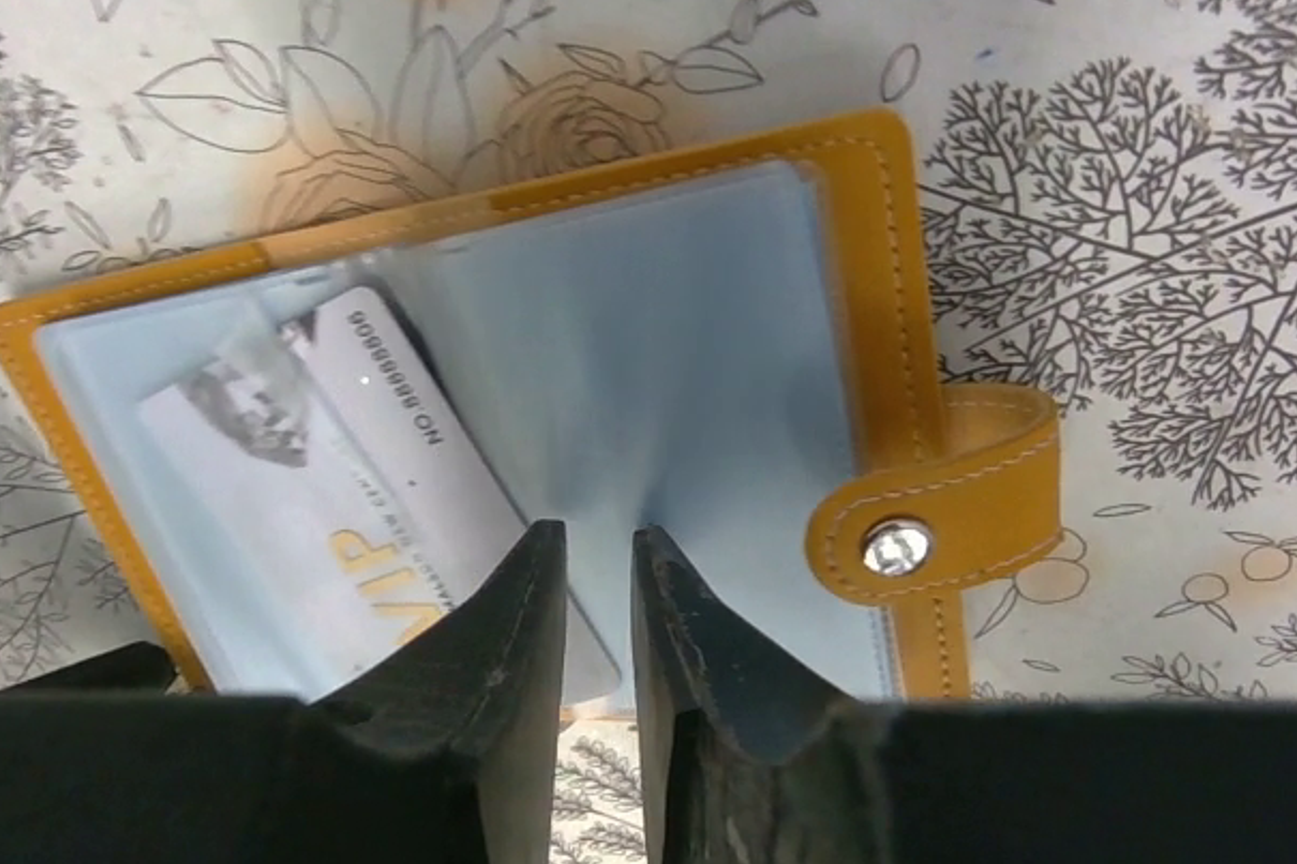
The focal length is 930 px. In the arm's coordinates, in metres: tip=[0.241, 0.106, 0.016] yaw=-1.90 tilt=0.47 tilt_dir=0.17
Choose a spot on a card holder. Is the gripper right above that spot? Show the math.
Card holder: at (665, 305)
Going straight down, the gripper lands at: (607, 524)
Offset right in the picture ≈ 0.009 m
Offset up in the picture ≈ 0.039 m
Picture right, in the arm's axes = (cos(yaw), sin(yaw)) = (cos(-1.90), sin(-1.90)) = (-0.323, -0.946)
Picture up, in the arm's axes = (-sin(yaw), cos(yaw)) = (0.946, -0.323)
Move = offset right × picture right + offset up × picture up = 0.009 × (-0.323, -0.946) + 0.039 × (0.946, -0.323) = (0.034, -0.021) m
Goal = tip + move = (0.241, 0.106) + (0.034, -0.021) = (0.275, 0.085) m
Length of the move = √(0.034² + (-0.021)²) = 0.040 m
Lined up (within 0.02 m)? 0.040 ≥ 0.02, so no
